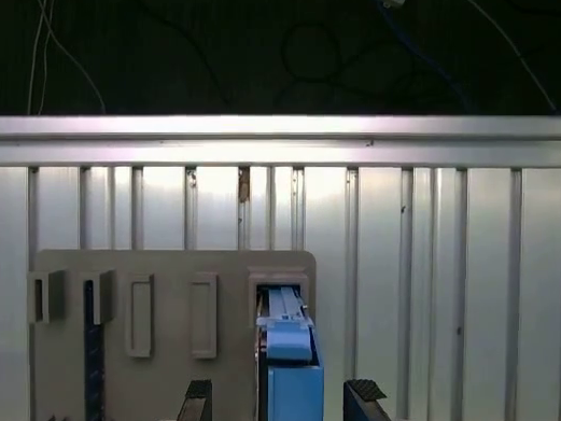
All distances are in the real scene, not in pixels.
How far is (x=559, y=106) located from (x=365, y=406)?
1.284 metres

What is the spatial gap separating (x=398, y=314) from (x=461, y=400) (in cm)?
7.9

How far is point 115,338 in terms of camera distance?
0.990 ft

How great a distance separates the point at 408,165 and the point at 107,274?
23.1 centimetres

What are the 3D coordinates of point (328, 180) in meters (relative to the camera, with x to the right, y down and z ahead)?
(0.035, -0.022, 0.319)

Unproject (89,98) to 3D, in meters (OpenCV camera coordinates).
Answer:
(-0.516, -0.304, 1.138)

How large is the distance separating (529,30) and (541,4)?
7.2 centimetres

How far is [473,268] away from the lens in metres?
0.321

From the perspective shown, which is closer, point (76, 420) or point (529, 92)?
point (76, 420)

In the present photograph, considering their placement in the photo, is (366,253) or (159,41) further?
(159,41)

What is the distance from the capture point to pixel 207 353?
0.293m

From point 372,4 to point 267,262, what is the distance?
1052 mm

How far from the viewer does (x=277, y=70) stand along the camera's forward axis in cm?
114.5

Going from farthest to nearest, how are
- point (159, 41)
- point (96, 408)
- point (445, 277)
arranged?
point (159, 41)
point (445, 277)
point (96, 408)

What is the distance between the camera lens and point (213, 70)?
114.3 cm

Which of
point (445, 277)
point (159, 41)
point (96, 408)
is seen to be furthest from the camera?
point (159, 41)

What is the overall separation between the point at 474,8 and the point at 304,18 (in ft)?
1.451

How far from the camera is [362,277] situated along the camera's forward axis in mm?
318

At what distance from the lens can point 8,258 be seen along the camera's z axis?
1.014ft

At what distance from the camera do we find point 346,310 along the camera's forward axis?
31.7 cm

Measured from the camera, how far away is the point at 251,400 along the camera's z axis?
0.303m

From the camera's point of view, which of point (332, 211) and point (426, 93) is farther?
point (426, 93)

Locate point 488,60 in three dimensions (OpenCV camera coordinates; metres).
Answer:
(0.539, -0.388, 1.160)
